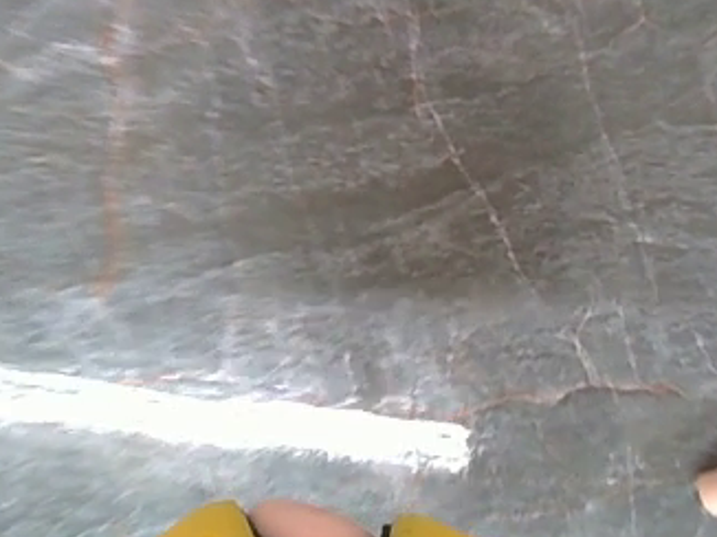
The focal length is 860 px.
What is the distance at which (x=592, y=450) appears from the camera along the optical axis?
128 mm

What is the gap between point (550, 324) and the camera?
120 millimetres

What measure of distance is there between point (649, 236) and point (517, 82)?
0.028m

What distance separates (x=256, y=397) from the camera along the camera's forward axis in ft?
0.414

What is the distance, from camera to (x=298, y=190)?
0.114 m

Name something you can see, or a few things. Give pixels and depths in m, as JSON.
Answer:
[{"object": "table", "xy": [284, 47], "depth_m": 0.107}]

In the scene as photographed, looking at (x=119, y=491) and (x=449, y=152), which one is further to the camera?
(x=119, y=491)

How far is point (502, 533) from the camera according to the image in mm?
134

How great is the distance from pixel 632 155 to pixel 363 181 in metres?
0.035

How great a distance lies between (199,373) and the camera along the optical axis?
4.91 inches

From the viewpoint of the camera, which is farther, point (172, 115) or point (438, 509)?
point (438, 509)

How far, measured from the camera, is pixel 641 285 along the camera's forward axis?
0.386 feet

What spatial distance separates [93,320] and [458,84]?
2.39 inches

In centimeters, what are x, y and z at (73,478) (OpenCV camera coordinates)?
(-4.4, 3.2, 13.3)

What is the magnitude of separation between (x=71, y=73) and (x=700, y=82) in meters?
0.079

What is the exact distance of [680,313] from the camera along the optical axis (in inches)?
4.68

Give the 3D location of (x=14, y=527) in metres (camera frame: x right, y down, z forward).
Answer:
(-0.055, 0.041, 0.137)
